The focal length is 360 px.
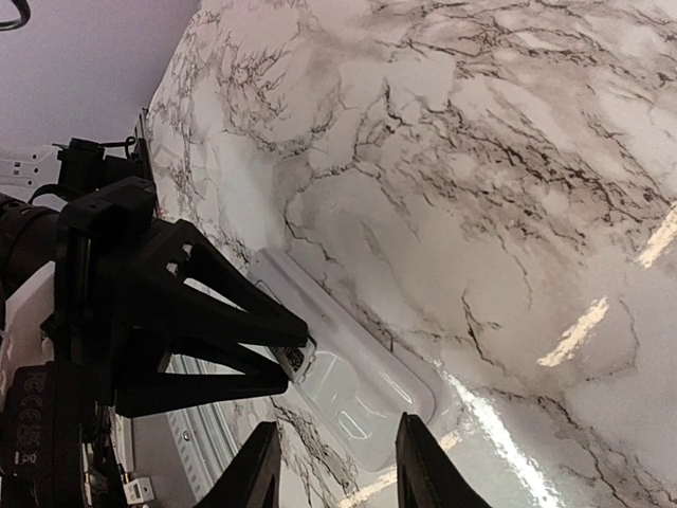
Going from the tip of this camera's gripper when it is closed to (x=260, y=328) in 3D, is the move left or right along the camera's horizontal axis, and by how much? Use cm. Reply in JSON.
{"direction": "left", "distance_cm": 2.9}

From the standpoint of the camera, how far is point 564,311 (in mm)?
104

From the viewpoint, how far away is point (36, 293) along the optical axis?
10.7cm

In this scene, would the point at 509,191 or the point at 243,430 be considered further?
the point at 243,430

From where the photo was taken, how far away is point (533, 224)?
0.381 ft

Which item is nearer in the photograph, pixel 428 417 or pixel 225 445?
pixel 428 417

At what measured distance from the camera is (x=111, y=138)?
647 millimetres

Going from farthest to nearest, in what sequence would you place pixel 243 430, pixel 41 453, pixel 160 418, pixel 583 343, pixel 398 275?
pixel 160 418, pixel 243 430, pixel 398 275, pixel 583 343, pixel 41 453

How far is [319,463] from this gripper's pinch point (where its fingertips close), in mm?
106

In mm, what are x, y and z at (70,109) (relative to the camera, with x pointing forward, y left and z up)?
(555, 512, 279)

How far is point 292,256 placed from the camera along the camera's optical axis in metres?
0.213

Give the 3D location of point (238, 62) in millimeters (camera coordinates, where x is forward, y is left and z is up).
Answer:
(311, 88, 181)

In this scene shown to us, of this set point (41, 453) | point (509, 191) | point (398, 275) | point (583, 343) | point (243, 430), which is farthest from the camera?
point (243, 430)

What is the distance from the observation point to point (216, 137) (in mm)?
318

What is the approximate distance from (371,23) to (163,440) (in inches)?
17.64

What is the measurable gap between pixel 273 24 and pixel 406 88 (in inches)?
7.19

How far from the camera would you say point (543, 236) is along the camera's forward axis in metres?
0.113

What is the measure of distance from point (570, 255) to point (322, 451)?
0.507ft

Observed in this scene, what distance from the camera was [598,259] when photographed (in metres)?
0.097

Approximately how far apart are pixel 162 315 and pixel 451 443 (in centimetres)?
12.1

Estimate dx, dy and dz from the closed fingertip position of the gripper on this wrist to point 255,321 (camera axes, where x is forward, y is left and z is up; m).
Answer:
(0.045, 0.031, 0.024)

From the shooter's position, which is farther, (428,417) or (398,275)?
(398,275)

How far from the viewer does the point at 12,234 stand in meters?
0.112

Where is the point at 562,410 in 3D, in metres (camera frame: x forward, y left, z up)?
(0.099, -0.079, -0.054)

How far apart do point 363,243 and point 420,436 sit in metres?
0.106

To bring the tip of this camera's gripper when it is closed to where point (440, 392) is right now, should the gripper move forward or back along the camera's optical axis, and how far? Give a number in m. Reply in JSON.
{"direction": "forward", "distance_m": 0.041}

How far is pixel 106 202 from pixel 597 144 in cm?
17.7
